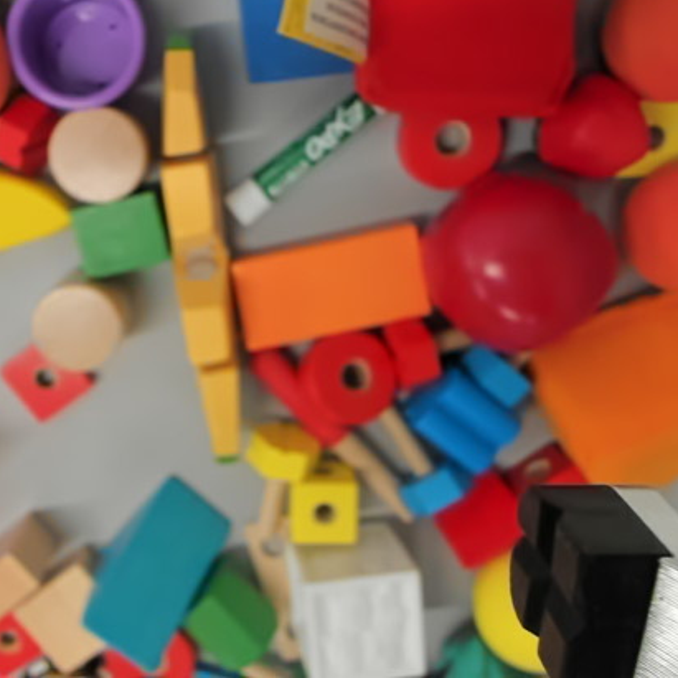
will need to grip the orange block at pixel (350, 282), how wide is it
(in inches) 1.7
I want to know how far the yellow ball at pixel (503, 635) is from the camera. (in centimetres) 40.3
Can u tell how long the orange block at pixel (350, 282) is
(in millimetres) 89
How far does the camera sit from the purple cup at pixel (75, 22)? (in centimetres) 38.7
